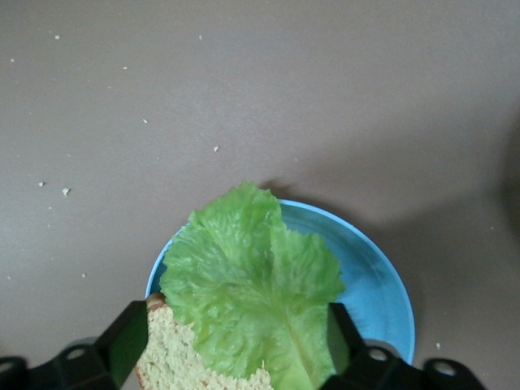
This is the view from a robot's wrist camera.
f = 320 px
which direction does the plate seen at (379, 284) have to move sideways to be centered in the pic?
left
Would you say the lettuce or the bread is closer to the gripper's fingertips?
lettuce
vertically in the picture, does the bread go down or up to reach the plate seen at (379, 284)?
up
